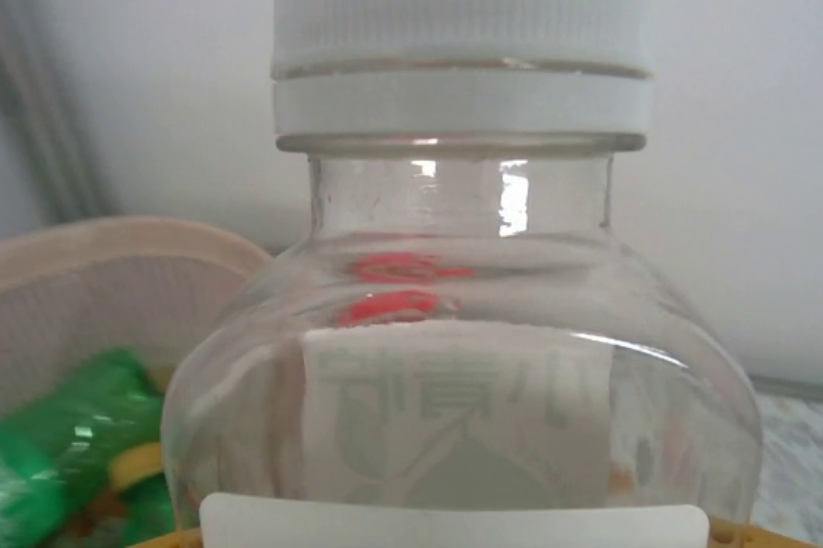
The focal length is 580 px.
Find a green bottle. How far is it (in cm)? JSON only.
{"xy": [50, 450], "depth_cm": 27.0}
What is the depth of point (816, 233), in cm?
56.9
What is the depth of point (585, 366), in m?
0.059
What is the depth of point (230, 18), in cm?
46.6
